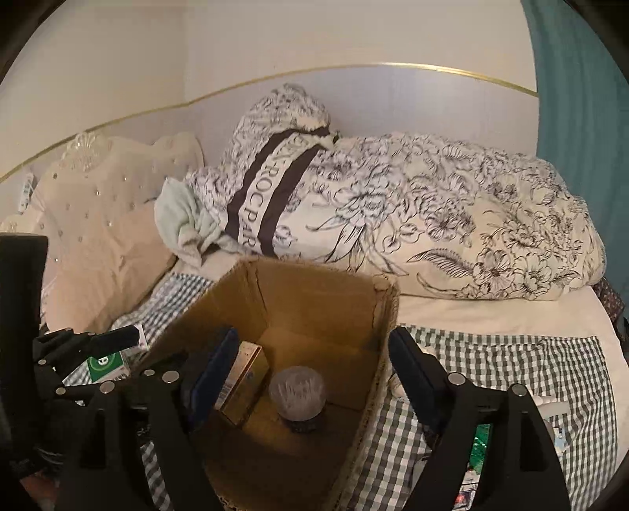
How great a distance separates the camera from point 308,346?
1.250 feet

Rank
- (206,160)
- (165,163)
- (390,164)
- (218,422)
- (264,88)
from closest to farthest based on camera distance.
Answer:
(218,422) < (390,164) < (264,88) < (165,163) < (206,160)

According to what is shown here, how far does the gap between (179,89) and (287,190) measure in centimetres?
154.9

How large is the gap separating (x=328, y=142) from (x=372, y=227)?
37.9 cm

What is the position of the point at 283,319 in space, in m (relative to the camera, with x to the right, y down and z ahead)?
(-0.051, 0.094, 0.401)

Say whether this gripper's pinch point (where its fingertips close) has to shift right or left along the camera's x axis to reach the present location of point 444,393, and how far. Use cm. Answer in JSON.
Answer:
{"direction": "right", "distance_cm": 4.1}

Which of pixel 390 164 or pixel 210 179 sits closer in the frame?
pixel 390 164

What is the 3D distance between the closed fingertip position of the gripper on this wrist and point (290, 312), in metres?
0.257

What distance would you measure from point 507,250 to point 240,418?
54.9 centimetres

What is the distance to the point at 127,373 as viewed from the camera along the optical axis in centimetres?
27.6

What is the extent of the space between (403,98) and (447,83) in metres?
0.223

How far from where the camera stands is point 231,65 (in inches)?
39.59

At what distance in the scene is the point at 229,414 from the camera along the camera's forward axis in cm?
23.4

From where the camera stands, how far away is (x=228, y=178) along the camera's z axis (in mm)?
556

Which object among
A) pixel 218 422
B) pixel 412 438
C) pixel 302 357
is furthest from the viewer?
pixel 302 357

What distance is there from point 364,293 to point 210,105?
5.160 feet

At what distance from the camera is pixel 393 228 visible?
1.409ft

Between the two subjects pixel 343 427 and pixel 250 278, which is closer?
pixel 343 427

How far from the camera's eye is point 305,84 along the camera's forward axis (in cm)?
96.2

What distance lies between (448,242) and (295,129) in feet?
1.509

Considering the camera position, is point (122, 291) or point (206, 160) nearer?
point (122, 291)

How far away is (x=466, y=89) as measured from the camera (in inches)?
26.97

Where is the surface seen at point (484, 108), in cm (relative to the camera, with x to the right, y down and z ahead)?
(74.5, -67.9, 69.3)

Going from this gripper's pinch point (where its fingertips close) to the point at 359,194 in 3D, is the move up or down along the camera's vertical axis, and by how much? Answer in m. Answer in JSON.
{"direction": "up", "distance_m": 0.172}

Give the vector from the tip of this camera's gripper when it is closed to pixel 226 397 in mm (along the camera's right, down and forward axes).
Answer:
(-102, 118, 107)

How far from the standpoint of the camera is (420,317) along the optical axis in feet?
1.355

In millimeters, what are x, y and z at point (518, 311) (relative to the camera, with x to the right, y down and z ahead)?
(432, 99, 371)
